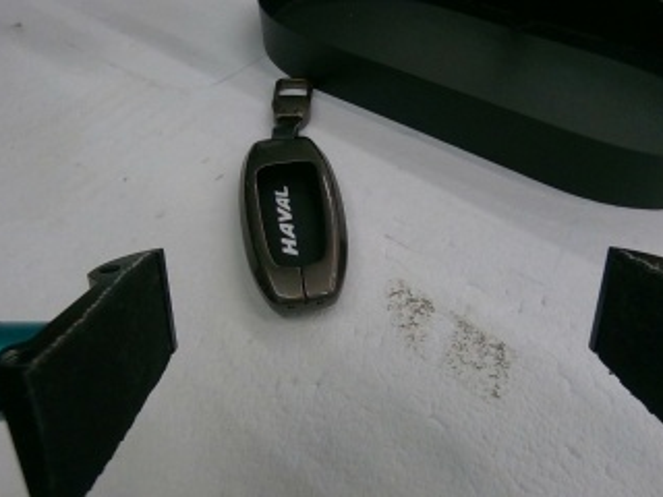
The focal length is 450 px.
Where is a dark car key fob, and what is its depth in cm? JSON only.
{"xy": [289, 191], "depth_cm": 18.6}
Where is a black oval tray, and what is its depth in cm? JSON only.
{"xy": [606, 96], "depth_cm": 25.3}
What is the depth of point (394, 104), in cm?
23.0
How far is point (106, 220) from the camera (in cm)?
19.4
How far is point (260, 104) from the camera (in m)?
0.248
